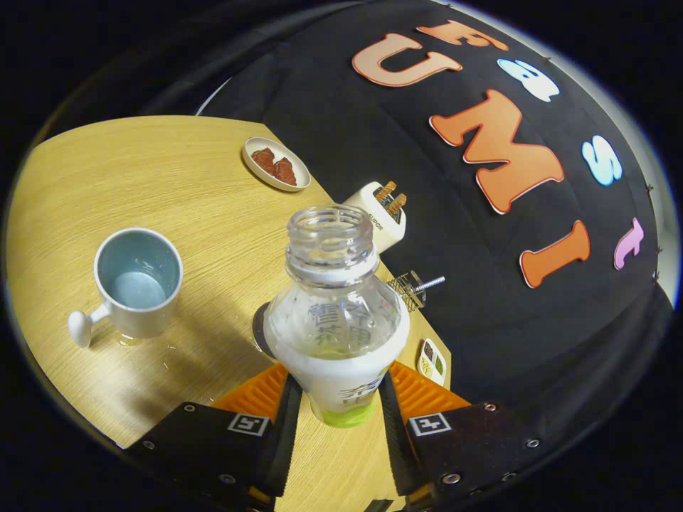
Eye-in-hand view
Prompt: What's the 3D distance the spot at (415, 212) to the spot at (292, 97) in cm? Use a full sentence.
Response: The spot at (415, 212) and the spot at (292, 97) are 61.3 cm apart.

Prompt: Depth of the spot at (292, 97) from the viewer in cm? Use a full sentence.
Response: The estimated depth of the spot at (292, 97) from the camera is 60.8 cm.

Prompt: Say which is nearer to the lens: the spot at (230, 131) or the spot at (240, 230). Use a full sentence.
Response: Weighing the spot at (230, 131) against the spot at (240, 230) for camera distance, the nearer is the spot at (240, 230).

